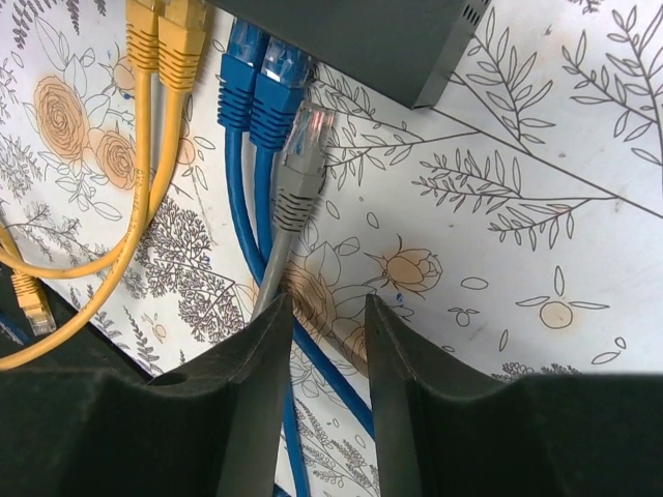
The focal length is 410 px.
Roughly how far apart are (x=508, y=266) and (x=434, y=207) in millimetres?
29

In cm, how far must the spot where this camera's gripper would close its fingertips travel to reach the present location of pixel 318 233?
2.7

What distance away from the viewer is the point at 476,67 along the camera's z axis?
11.1 cm

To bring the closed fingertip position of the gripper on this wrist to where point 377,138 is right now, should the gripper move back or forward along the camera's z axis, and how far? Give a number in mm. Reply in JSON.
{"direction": "back", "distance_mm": 19}

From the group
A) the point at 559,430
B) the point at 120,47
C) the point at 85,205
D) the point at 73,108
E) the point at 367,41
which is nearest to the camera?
the point at 559,430

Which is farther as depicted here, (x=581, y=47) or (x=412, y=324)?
(x=412, y=324)

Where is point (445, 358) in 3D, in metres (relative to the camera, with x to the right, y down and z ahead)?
(0.025, 0.023, 0.089)

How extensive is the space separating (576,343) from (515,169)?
57 millimetres

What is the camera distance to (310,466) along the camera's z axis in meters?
0.200

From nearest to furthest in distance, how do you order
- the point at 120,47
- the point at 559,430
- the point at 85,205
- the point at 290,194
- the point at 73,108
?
1. the point at 559,430
2. the point at 290,194
3. the point at 120,47
4. the point at 73,108
5. the point at 85,205

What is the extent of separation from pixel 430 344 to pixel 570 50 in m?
0.081

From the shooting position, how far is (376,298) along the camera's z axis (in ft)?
0.460

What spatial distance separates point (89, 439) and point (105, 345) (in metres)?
0.255

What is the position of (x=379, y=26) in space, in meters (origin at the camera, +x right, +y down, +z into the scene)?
(0.011, -0.054, 0.096)

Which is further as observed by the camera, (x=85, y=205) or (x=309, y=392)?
(x=85, y=205)

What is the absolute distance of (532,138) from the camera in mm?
111

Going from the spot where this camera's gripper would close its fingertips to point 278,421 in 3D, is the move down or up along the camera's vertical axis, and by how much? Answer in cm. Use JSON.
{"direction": "down", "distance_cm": 2.8}

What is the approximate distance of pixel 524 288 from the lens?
0.412 ft

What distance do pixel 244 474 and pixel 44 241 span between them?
234 millimetres

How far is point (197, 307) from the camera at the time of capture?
19.8cm

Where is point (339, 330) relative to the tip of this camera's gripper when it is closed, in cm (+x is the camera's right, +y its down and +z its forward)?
(0.4, 1.2, 1.4)

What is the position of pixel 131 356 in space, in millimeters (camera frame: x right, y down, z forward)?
(-119, 61, 239)

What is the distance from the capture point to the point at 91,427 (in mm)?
33

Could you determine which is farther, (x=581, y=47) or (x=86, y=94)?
(x=86, y=94)

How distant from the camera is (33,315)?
0.262 meters

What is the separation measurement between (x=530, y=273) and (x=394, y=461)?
0.072 metres

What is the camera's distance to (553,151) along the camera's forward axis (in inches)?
4.33
